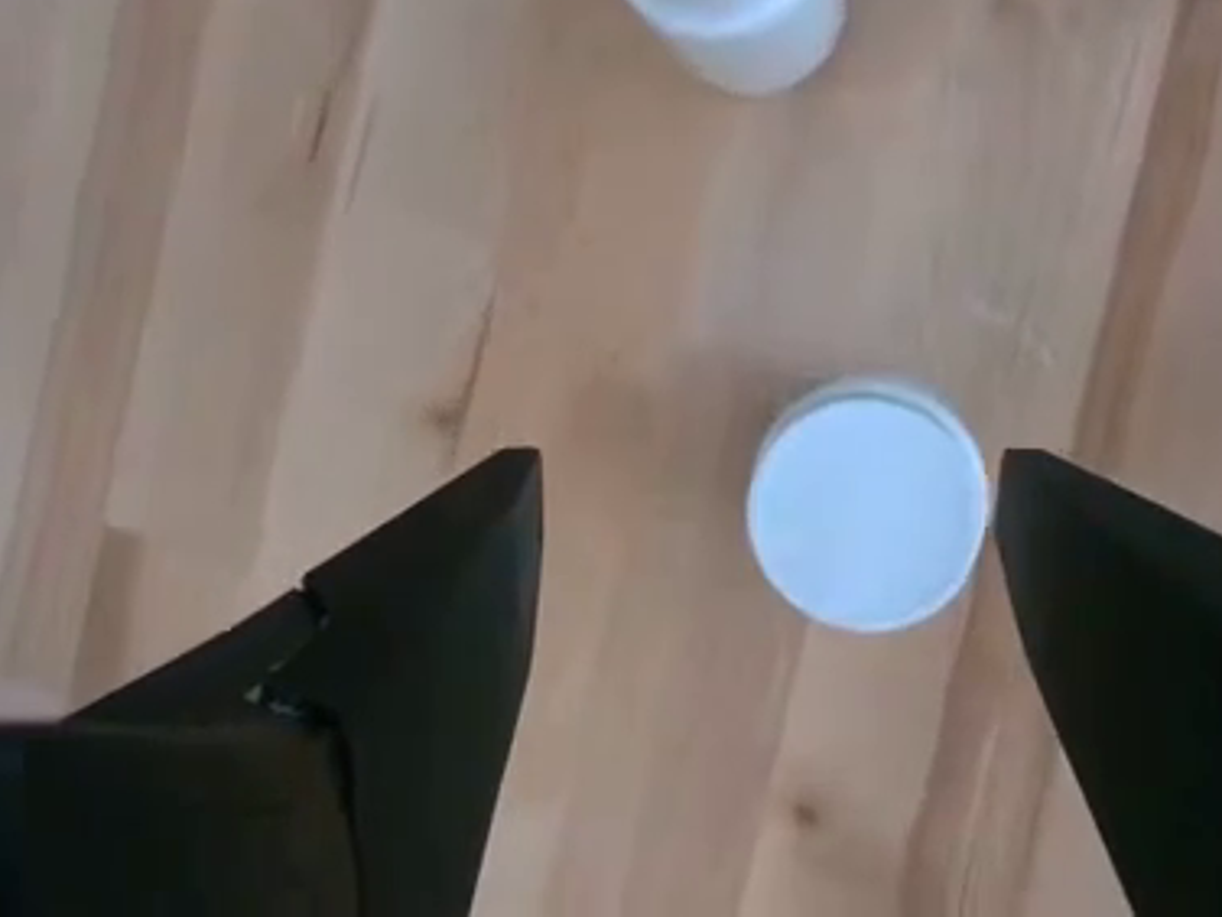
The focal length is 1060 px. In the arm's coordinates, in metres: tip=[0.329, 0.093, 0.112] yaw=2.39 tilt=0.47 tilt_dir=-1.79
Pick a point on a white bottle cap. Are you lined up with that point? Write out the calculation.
White bottle cap: pixel (869, 489)
Going straight down, the gripper lands at: (850, 463)
Error right in the picture ~ 0.003 m
Error up in the picture ~ -0.004 m
Picture right, in the arm's axes = (cos(yaw), sin(yaw)) = (cos(2.39), sin(2.39)) = (-0.731, 0.683)
Picture up, in the arm's axes = (-sin(yaw), cos(yaw)) = (-0.683, -0.731)
Move = error right * picture right + error up * picture up = 0.003 * (-0.731, 0.683) + (-0.004) * (-0.683, -0.731) = (0.001, 0.005) m
Target = tip + move = (0.329, 0.093) + (0.001, 0.005) = (0.330, 0.098) m
Distance to move = sqrt(0.001**2 + 0.005**2) = 0.005 m
Lined up (within 0.02 m)? 0.005 < 0.02, so yes
